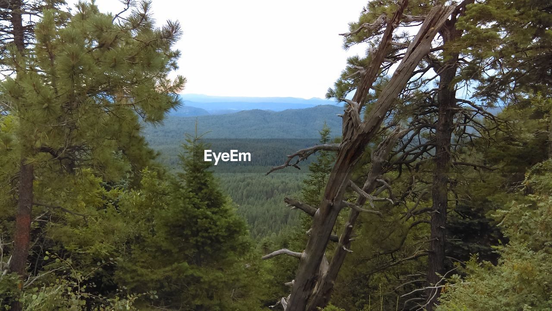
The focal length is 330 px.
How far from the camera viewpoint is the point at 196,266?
9852mm

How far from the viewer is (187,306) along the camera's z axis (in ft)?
33.1

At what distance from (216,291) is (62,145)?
6.10 metres

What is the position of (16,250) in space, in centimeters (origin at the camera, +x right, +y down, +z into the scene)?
(-541, 198, 679)

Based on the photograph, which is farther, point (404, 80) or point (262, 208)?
point (262, 208)

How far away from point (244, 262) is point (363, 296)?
588cm

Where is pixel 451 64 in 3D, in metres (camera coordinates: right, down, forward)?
(3.32, -1.72, 6.18)

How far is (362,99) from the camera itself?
442 centimetres

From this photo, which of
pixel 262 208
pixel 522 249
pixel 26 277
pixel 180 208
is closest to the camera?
pixel 522 249

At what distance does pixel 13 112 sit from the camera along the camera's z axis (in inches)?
230

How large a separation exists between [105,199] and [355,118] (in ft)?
41.2

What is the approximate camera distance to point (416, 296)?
12219 millimetres

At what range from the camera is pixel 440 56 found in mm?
7043

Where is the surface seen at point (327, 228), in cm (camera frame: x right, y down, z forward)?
(75, 107, 481)

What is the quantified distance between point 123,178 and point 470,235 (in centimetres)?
1415

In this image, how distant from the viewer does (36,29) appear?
5.60m

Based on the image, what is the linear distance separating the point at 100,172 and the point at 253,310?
655 centimetres

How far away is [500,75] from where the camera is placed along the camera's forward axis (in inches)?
237

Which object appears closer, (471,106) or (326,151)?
(471,106)

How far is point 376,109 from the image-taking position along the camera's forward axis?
168 inches

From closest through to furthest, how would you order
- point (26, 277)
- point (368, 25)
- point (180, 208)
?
1. point (368, 25)
2. point (26, 277)
3. point (180, 208)

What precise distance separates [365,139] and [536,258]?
2.28 meters

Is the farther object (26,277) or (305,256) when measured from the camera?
(26,277)
